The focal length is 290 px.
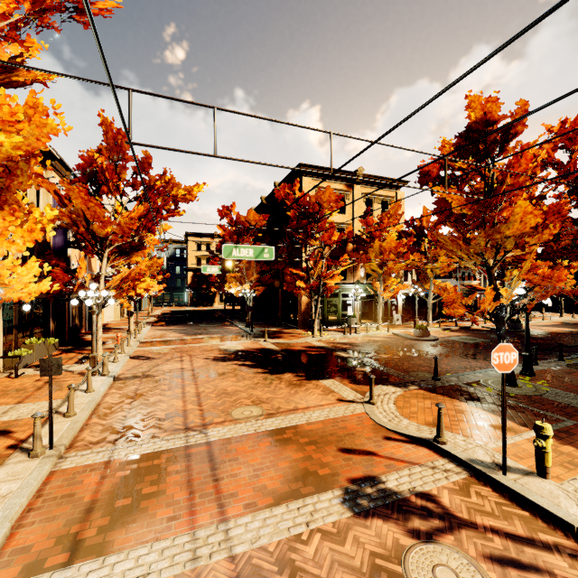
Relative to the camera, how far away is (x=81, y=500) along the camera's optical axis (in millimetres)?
4902

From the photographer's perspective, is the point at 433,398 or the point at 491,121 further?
the point at 491,121

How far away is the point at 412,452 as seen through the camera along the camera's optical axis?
6.27m

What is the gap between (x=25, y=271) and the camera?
4.58 metres

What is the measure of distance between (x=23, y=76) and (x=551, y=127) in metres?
15.5

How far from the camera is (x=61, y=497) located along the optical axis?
4.99 metres

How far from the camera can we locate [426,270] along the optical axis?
27.4 metres

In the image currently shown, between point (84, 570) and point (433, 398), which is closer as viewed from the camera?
point (84, 570)

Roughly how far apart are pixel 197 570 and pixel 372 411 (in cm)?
584

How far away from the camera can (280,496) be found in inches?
196

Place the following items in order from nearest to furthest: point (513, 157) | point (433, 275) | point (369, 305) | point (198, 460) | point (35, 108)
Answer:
1. point (35, 108)
2. point (198, 460)
3. point (513, 157)
4. point (433, 275)
5. point (369, 305)

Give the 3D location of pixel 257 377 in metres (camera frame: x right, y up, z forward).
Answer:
(-1.27, -3.59, 11.80)

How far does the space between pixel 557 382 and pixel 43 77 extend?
1761 cm

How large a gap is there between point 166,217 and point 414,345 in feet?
55.3

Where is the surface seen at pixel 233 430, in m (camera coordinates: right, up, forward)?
(-1.41, -3.58, 7.32)

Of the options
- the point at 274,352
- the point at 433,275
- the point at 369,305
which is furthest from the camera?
the point at 369,305

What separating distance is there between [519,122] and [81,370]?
64.2 feet

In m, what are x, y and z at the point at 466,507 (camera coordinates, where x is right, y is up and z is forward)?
(2.90, -3.57, 4.73)

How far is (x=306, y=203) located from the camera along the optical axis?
20.4m

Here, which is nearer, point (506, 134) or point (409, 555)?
point (409, 555)

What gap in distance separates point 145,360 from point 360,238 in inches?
741

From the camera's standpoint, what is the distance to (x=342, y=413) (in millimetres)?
8297

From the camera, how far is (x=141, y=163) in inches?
576
